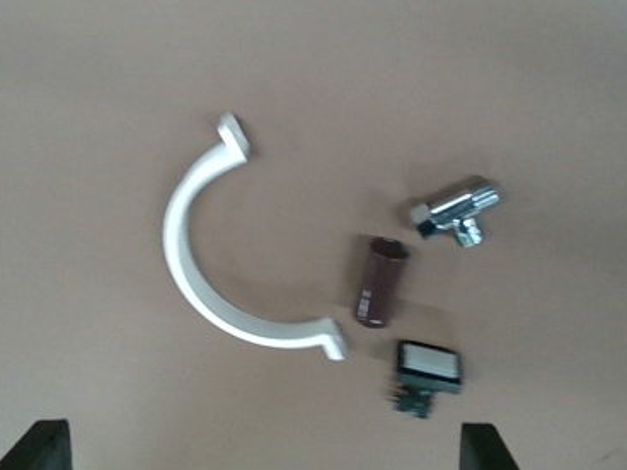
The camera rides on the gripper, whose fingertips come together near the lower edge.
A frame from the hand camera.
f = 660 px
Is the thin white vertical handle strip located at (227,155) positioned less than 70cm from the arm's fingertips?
yep
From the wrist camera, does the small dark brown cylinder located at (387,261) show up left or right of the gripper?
right
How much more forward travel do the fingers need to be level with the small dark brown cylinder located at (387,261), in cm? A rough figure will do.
31cm
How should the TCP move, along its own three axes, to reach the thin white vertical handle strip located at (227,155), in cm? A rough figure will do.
left: 4cm; up: 7cm; forward: 30cm
